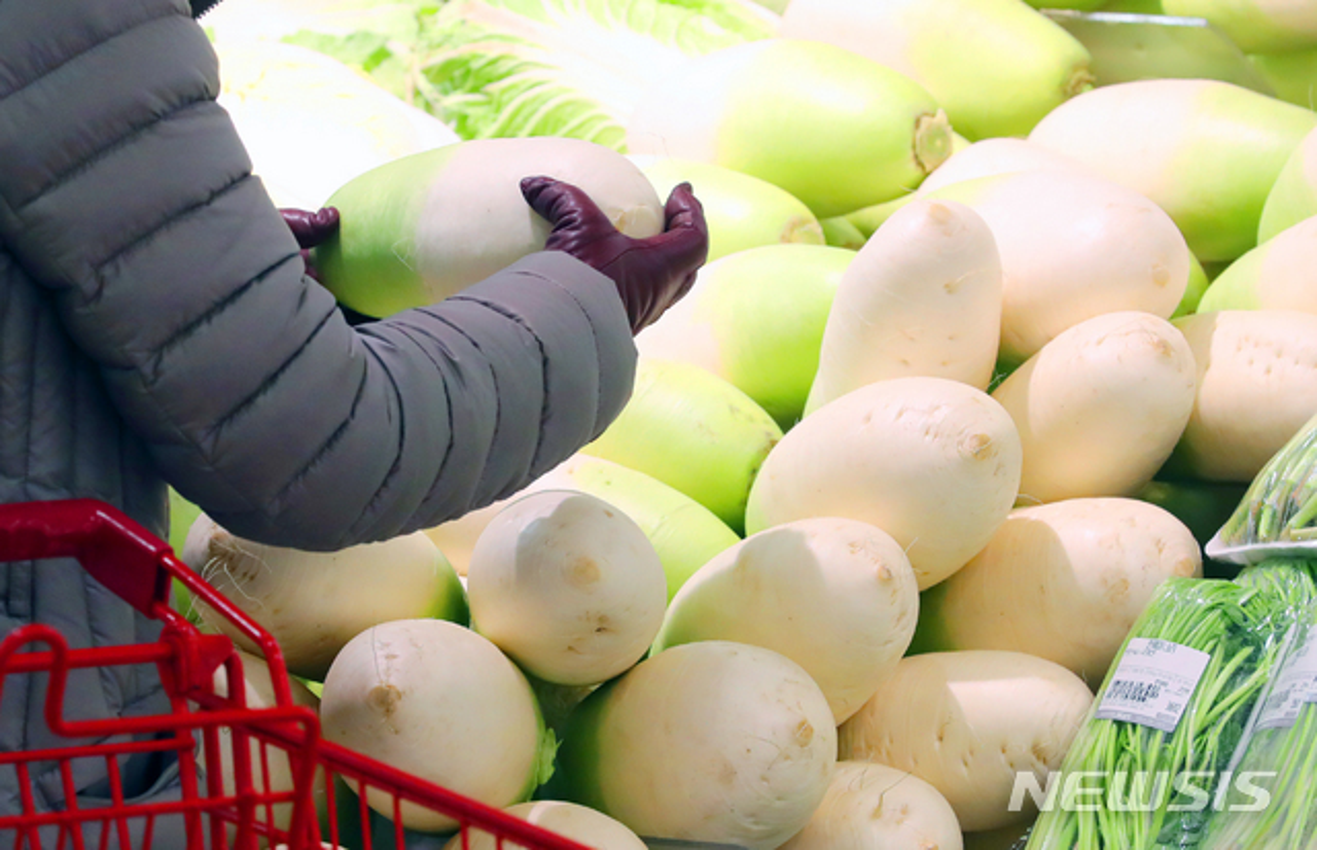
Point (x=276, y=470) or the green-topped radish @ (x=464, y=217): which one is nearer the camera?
point (x=276, y=470)
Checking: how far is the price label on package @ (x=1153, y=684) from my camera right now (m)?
1.22
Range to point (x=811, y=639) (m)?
1.26
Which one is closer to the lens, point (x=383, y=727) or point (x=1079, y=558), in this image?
point (x=383, y=727)
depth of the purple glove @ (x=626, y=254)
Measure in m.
1.17
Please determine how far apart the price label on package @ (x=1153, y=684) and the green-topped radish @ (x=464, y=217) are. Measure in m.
0.55
